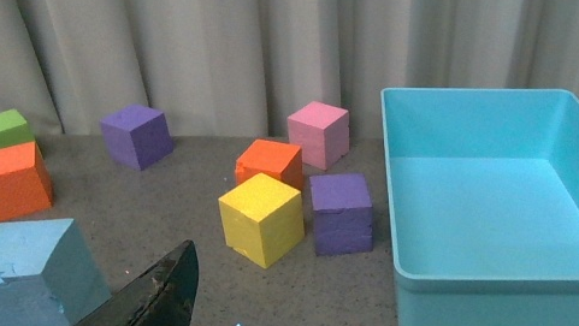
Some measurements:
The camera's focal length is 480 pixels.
Hey, is the nicked blue block seen at <30, 278> within 17 centimetres of your fingertips right now? Write 1 for yes and 0 for no. -> 0
